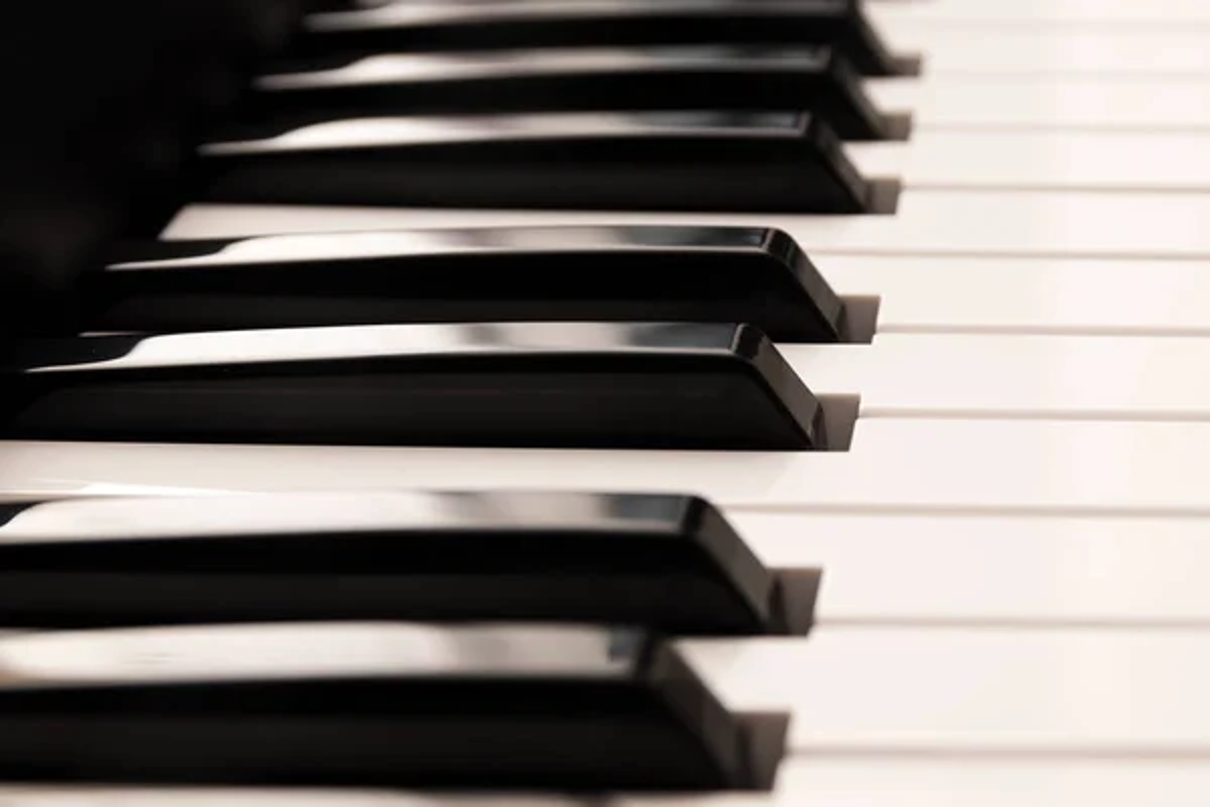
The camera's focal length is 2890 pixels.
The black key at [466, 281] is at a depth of 35.3 cm.
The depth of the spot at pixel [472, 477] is 32.5 cm.
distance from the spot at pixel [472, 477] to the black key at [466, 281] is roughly 3.6 cm
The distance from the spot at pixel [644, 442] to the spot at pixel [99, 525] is 6.2 cm.
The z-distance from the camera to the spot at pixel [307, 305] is 35.4 cm.
